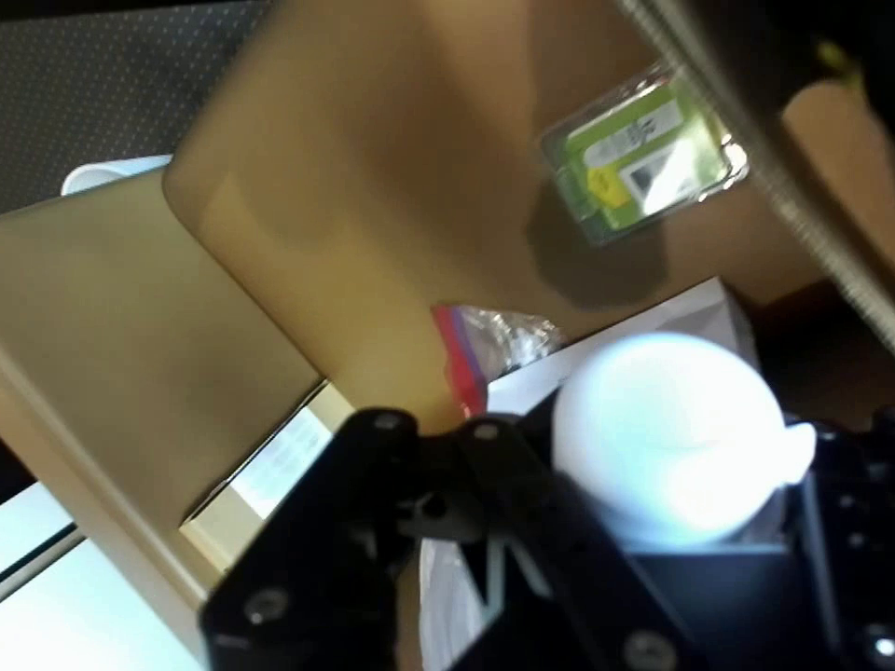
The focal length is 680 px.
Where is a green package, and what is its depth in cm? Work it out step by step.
Pixel: (640, 154)
Edge pixels: (604, 95), (672, 208)
Size in pixels = √((672 - 604)² + (208 - 95)²) = 132 px
Real size ≈ 9.4 cm
Depth = focal length × real size / size in pixels = 680 × 9.4 / 132 = 48.4 cm
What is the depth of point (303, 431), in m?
0.753
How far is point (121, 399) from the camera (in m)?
0.659
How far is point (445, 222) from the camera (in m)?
0.589
